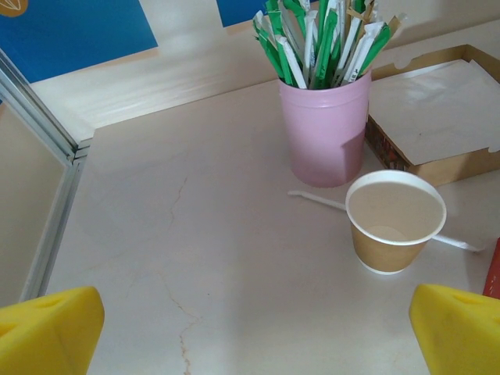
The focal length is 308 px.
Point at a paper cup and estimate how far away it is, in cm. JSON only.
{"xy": [394, 223], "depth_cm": 36.4}
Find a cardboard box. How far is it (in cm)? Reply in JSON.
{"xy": [437, 117], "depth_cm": 43.6}
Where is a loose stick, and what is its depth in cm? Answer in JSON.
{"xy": [316, 199], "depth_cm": 42.2}
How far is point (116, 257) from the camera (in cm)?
42.9
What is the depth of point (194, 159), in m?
0.531
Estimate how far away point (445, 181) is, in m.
0.395
